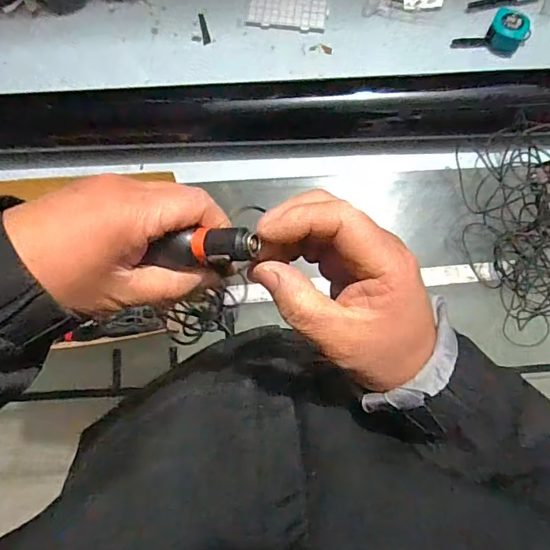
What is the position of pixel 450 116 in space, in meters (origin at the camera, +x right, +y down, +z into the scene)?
(0.292, -0.263, 0.747)

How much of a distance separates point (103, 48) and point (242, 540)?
898 millimetres

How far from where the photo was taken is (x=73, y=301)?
249 mm

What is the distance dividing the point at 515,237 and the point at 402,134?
256 millimetres

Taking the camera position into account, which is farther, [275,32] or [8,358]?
[275,32]

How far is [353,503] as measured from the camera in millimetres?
249

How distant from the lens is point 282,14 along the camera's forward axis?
0.84 m

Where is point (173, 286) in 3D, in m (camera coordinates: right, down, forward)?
(-0.059, 0.006, 0.278)

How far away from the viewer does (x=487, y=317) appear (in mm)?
754

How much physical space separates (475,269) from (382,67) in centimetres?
39.4

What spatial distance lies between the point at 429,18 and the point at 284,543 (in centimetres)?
88.4

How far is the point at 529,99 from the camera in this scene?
677mm

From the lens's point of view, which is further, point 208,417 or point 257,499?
point 208,417

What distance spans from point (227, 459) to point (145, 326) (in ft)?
1.49

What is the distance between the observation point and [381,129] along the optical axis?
0.82 m

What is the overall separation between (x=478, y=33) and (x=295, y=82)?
0.34 metres

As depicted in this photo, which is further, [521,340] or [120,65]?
[120,65]

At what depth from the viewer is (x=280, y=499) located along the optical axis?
0.841 ft

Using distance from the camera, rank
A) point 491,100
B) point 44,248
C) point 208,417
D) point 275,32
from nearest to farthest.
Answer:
point 44,248 < point 208,417 < point 491,100 < point 275,32

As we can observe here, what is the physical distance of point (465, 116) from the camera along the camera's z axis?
73.3cm

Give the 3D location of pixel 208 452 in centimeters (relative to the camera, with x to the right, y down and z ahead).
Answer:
(-4.0, 10.6, 29.9)

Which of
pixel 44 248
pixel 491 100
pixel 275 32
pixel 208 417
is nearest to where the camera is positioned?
pixel 44 248

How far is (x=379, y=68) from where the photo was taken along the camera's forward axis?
0.81 m
